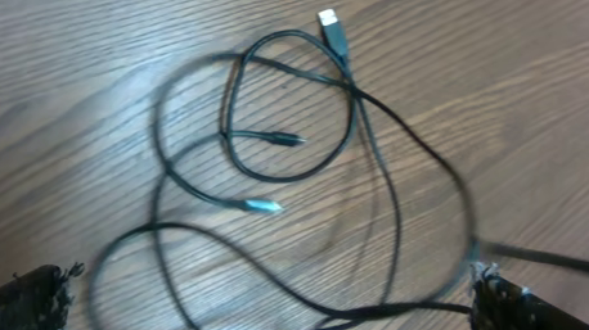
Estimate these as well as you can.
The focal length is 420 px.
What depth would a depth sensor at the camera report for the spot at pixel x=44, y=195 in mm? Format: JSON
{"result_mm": 274}
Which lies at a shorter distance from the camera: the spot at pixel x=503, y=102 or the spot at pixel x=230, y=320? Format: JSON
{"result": "spot at pixel x=230, y=320"}
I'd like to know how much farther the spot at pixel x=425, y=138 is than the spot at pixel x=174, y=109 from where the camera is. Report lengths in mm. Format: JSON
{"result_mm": 101}
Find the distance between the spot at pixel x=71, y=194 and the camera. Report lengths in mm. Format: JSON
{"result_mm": 281}
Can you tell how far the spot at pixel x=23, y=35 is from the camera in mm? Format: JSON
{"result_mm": 262}
